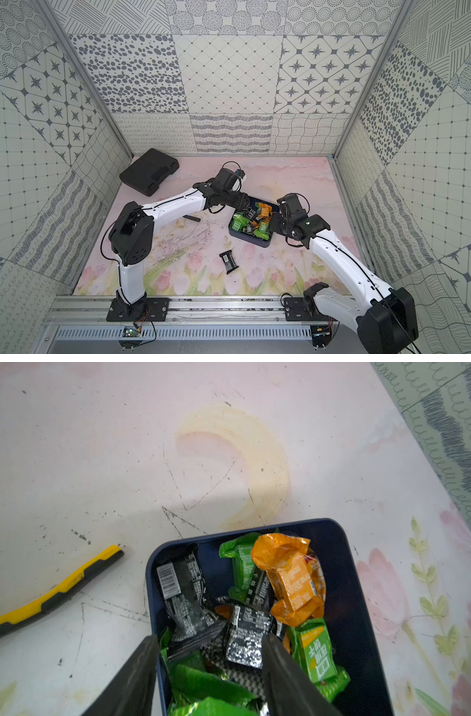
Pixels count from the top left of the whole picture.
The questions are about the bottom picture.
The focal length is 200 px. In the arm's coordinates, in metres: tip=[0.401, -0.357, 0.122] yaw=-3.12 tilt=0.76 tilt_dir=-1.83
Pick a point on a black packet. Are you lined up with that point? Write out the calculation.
Black packet: at (246, 644)
Where the gripper would land if lowered vertically: (189, 624)
Gap right in the image: about 0.046 m
Gap up in the image: about -0.015 m
Image right, in the arm's axes = (cos(yaw), sin(yaw)) = (cos(-3.12), sin(-3.12)) = (-1.000, -0.022)
Image up, in the arm's axes = (-sin(yaw), cos(yaw)) = (0.022, -1.000)
Move = gap right * image right + gap up * image up = 0.046 * (-1.000, -0.022) + (-0.015) * (0.022, -1.000) = (-0.046, 0.014) m
Goal = tip + move = (0.401, -0.357) + (-0.046, 0.014) = (0.355, -0.343) m
Distance to move = sqrt((-0.046)^2 + 0.014^2) = 0.048 m
Lined up (within 0.02 m)? 0.048 >= 0.02, so no
